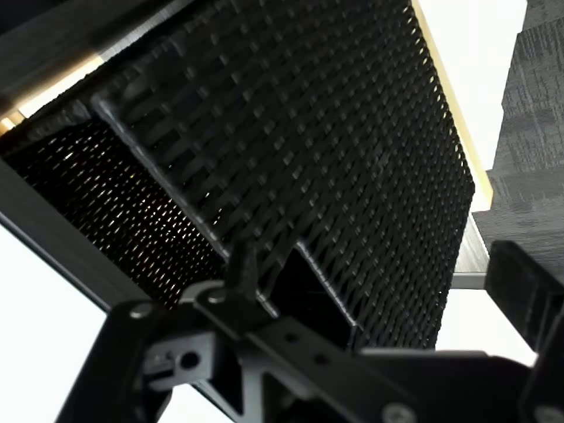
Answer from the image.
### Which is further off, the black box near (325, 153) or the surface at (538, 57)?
Depth comparison of the black box near (325, 153) and the surface at (538, 57): the farther is the surface at (538, 57).

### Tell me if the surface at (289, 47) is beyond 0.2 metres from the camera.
Yes.

